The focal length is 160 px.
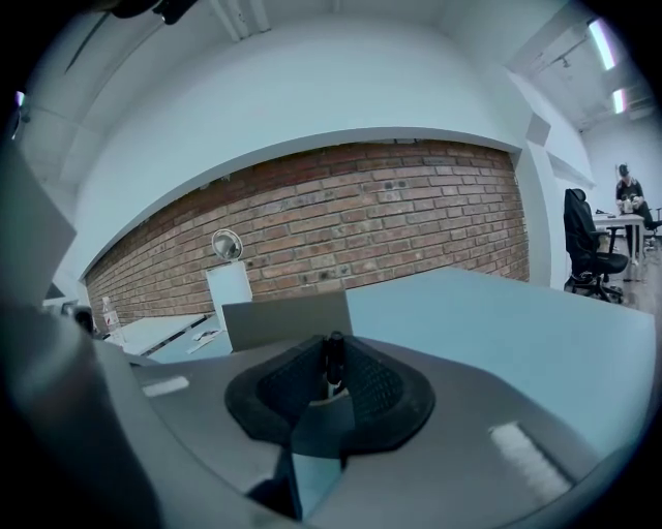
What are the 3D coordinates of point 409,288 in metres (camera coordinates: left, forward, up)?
(-0.276, 0.524, -0.093)

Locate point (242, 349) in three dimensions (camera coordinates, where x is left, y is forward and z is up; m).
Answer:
(0.109, 0.160, -0.106)

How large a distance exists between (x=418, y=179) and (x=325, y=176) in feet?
1.465

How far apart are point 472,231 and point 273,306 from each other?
971 mm

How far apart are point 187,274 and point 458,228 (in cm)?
147.5

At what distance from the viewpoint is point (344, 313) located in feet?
0.468

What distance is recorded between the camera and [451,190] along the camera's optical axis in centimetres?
64.4

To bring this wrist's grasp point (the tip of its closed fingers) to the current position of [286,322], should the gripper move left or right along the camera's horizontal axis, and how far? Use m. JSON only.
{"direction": "left", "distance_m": 0.040}

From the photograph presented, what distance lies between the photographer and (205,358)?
0.294 metres

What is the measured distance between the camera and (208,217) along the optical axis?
0.665 metres

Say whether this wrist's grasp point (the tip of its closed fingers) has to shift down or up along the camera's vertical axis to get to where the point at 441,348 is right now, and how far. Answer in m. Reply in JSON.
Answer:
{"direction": "down", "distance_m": 0.090}

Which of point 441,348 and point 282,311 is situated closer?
point 282,311

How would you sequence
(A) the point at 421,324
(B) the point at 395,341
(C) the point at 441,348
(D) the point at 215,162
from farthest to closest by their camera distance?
(D) the point at 215,162 > (A) the point at 421,324 > (B) the point at 395,341 > (C) the point at 441,348

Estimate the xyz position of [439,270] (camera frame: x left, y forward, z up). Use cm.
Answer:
(-49.2, 63.8, -3.3)

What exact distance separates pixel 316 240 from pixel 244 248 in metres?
0.343

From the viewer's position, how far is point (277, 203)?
660 millimetres

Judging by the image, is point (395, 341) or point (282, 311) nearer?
point (282, 311)

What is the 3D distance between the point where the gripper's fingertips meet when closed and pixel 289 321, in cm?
5.8

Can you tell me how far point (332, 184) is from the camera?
25.71 inches

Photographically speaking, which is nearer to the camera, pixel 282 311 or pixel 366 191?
pixel 282 311

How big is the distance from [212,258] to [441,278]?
104.6cm

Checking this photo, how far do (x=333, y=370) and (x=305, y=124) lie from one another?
76.2 cm

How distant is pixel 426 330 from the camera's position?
27.3 centimetres

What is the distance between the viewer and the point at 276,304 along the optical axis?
15.3 cm

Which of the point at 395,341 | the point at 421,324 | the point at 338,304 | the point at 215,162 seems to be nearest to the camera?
the point at 338,304

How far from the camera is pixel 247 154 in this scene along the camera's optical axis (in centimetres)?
52.0

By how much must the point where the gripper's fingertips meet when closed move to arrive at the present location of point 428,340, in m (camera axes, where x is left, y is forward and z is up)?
(-0.184, 0.136, -0.089)
